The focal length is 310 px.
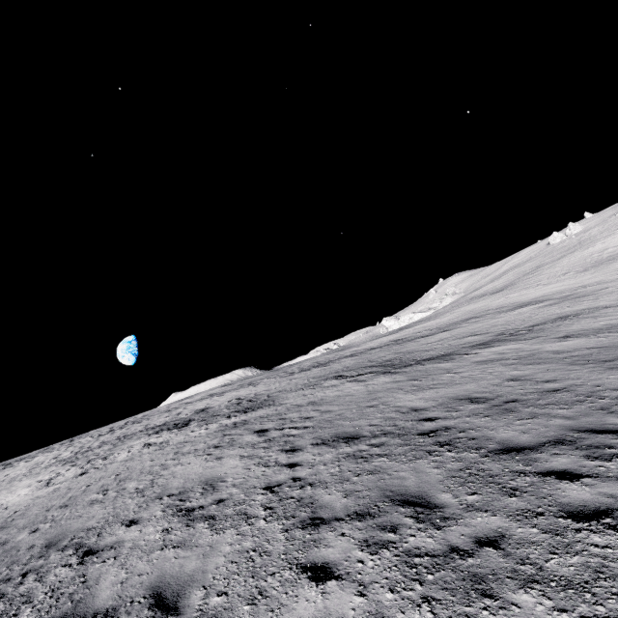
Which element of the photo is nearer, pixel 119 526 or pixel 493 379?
pixel 119 526

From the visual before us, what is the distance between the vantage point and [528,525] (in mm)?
4141

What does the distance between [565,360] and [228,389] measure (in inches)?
1633

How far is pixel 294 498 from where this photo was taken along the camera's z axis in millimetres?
6535

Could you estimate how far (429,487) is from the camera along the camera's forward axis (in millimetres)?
5629

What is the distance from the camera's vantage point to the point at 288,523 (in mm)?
5695

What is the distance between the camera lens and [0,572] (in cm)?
719

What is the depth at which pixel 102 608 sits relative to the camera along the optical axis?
482 cm

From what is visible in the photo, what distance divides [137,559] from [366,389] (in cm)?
1141

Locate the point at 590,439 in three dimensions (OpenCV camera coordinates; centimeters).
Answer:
(529, 246, 581)

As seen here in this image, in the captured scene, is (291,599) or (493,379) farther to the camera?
(493,379)

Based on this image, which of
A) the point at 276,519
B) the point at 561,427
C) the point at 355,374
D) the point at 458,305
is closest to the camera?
the point at 276,519

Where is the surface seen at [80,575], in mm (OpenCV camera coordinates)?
(-4420, 5149, 5980)

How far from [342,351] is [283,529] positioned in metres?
44.1

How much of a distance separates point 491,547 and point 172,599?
15.1ft

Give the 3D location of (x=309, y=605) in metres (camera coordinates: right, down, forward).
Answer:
(0.01, 3.67, 3.82)

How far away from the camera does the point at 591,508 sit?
4160 mm

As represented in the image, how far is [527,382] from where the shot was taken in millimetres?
10047

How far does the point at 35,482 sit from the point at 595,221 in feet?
342

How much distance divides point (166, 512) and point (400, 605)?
6.44 m

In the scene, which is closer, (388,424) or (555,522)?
(555,522)

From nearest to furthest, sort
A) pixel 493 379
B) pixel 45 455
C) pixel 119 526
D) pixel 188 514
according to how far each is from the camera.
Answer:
pixel 188 514
pixel 119 526
pixel 493 379
pixel 45 455

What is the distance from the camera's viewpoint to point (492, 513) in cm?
455
